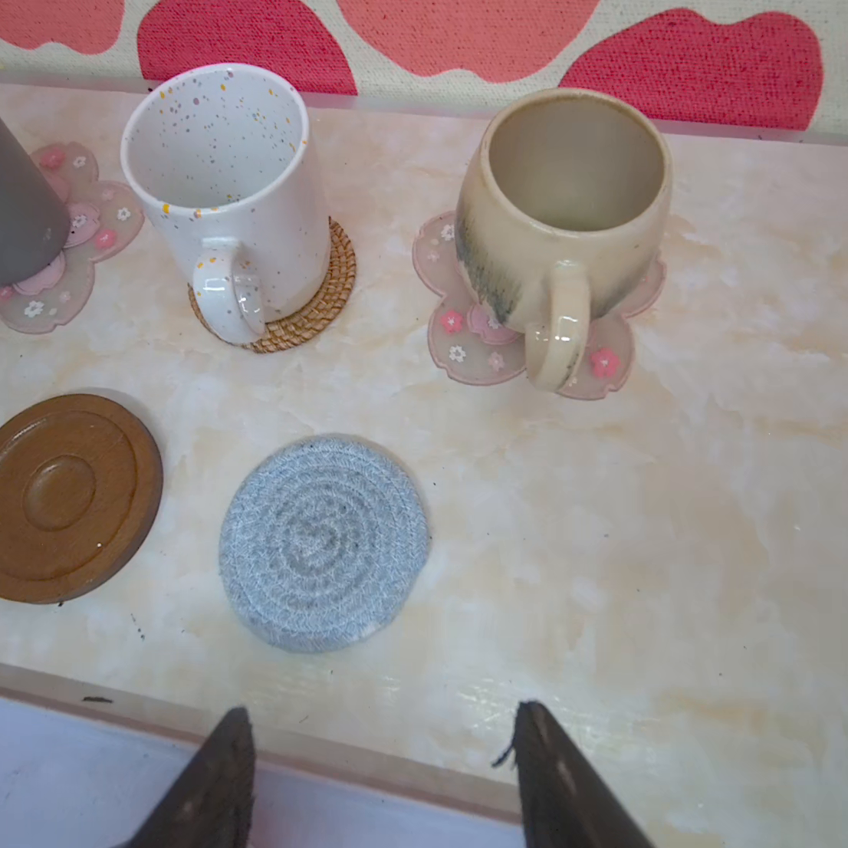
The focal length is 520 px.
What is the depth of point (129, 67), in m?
0.434
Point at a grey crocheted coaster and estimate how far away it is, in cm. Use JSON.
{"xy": [322, 553], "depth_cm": 26.4}
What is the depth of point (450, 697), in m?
0.244
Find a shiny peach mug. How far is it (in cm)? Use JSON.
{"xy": [603, 177], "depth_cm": 26.9}
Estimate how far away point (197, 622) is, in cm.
26.2
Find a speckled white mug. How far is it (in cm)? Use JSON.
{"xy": [219, 167], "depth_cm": 29.7}
